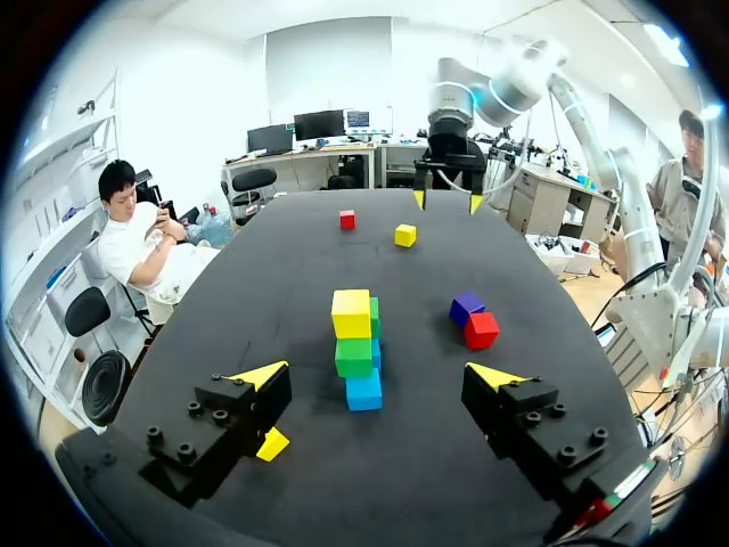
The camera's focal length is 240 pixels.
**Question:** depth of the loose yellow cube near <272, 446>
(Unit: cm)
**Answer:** 15.2 cm

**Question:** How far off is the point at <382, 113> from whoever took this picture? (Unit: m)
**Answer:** 2.440 m

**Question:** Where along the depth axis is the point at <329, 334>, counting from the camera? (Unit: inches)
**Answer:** 11.0 in

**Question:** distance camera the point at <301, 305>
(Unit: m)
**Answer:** 0.320 m

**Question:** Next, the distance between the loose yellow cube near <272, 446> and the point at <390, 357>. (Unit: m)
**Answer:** 0.155 m

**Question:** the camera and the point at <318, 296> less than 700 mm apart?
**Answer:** yes

